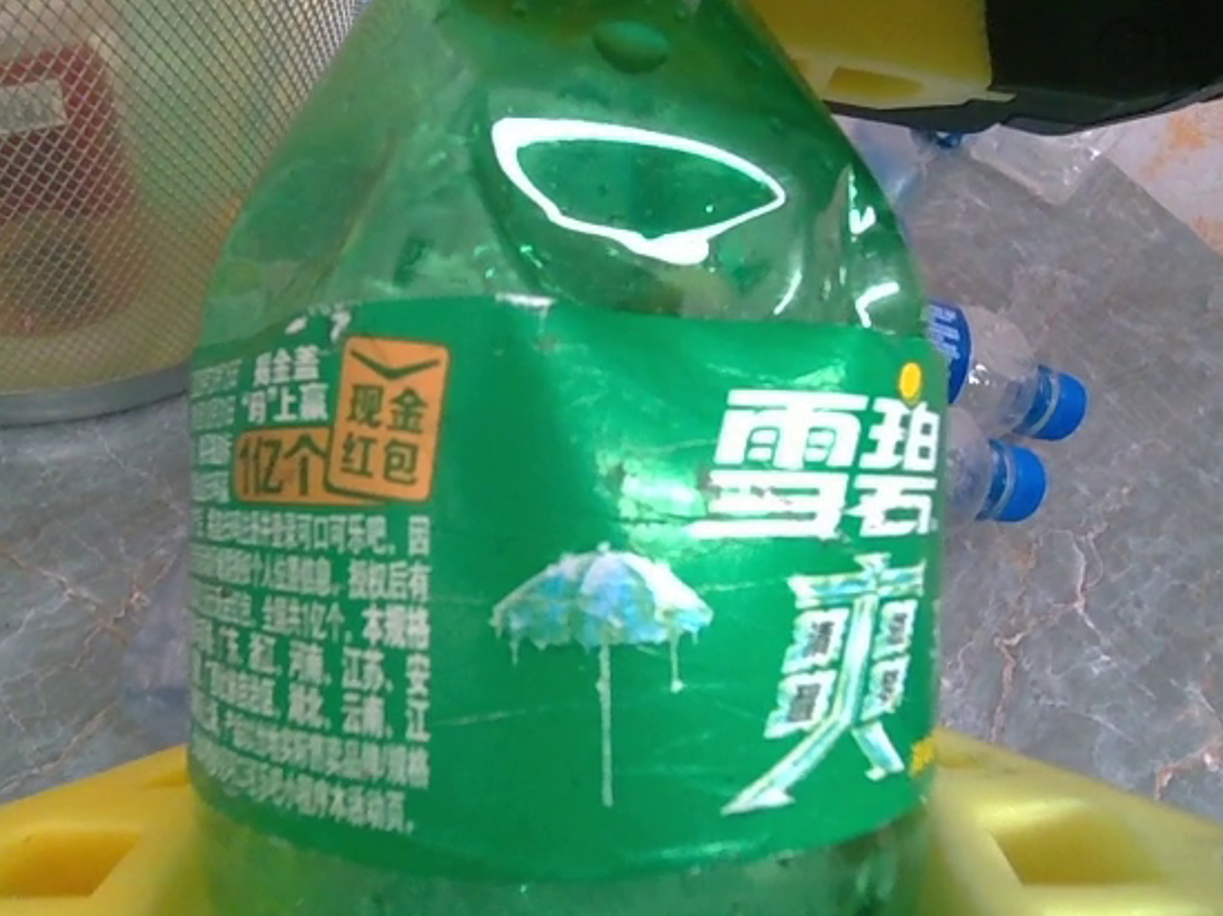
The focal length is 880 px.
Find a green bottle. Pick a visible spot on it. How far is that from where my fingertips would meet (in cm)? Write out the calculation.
Where the fingertips would meet: at (575, 765), depth ≈ 9.4 cm
Green bottle: at (571, 382), depth ≈ 4.8 cm
Forward = object depth - fingertip depth = 4.8 - 9.4 = -4.6 cm
Right of the fingertips ≈ -0.1 cm
Down from the fingertips ≈ -3.8 cm
Straight-line distance = √(forward² + right² + down²) = √((-4.6)² + (-0.1)² + (-3.8)²) = 6.0 cm
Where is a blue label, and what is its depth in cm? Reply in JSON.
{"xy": [954, 322], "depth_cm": 34.4}
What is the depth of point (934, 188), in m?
0.523
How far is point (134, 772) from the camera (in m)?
0.080
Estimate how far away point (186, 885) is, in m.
0.066
